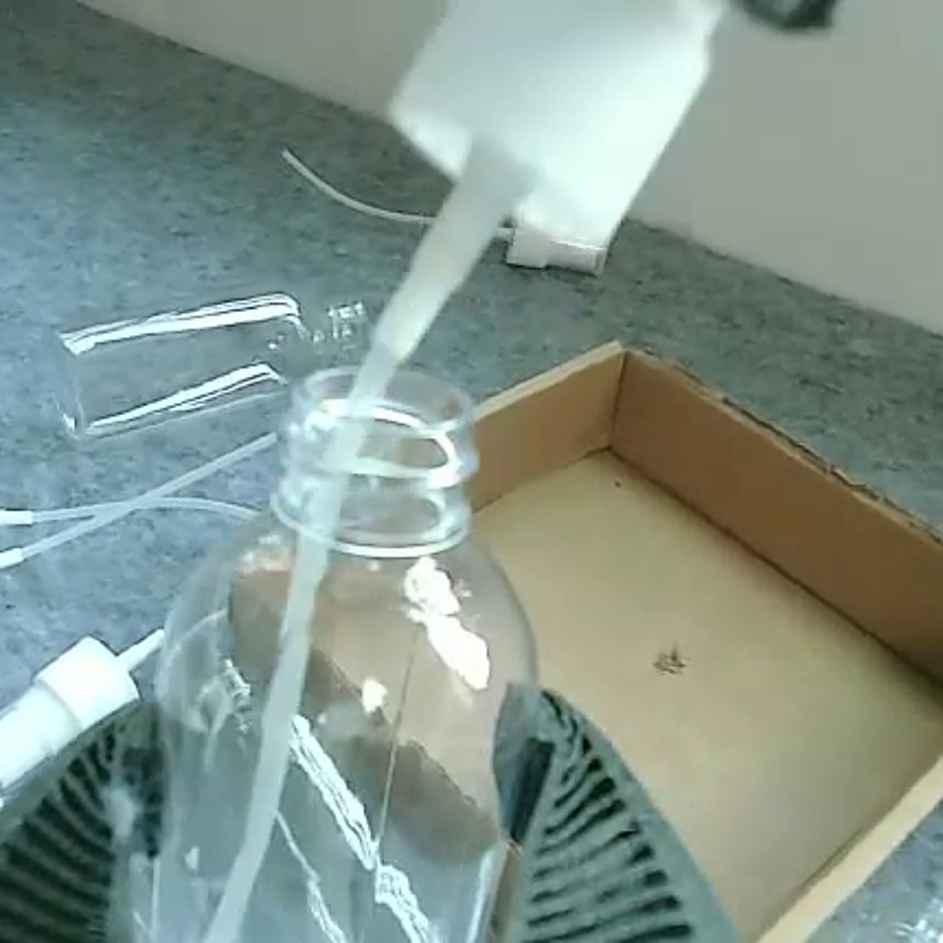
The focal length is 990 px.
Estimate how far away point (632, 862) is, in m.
0.088
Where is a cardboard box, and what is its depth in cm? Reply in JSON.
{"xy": [790, 656], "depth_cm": 28.8}
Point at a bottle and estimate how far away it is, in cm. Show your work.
Location: (362, 937)
Edges: (162, 707), (497, 717)
Apparent span = √((497 - 162)² + (717 - 707)²) = 335 px
Real span ≈ 3.6 cm
Depth = focal length · real span / apparent span = 990 · 3.6 / 335 = 10.6 cm
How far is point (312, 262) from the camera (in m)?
0.423
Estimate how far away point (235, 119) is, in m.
0.514
